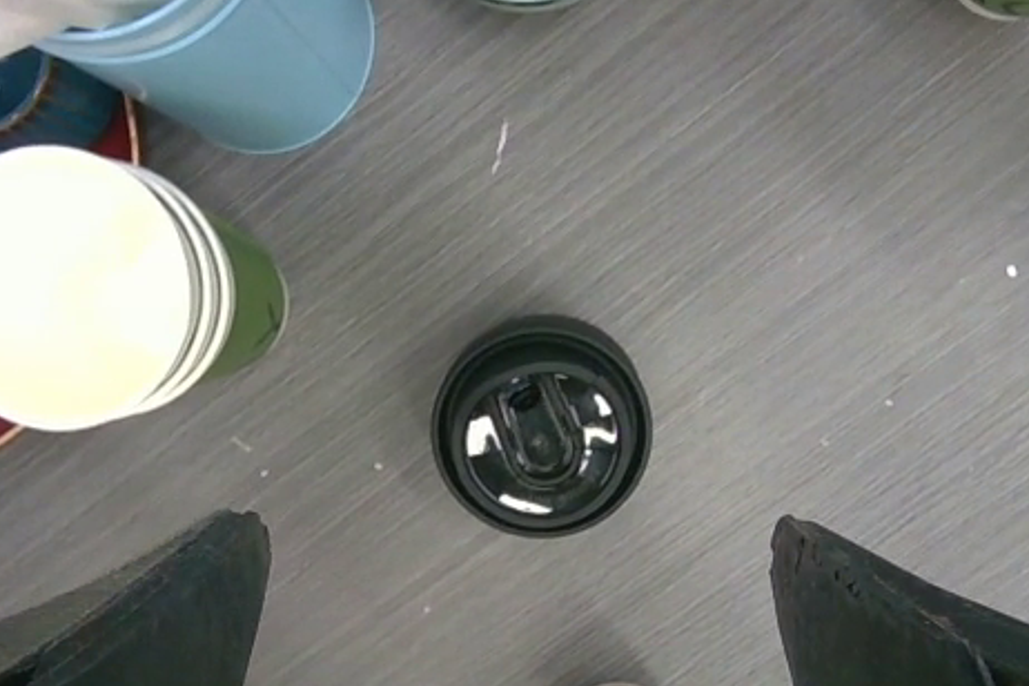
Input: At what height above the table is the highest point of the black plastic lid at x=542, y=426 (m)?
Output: 0.079
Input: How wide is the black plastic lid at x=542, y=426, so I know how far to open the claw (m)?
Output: 0.088
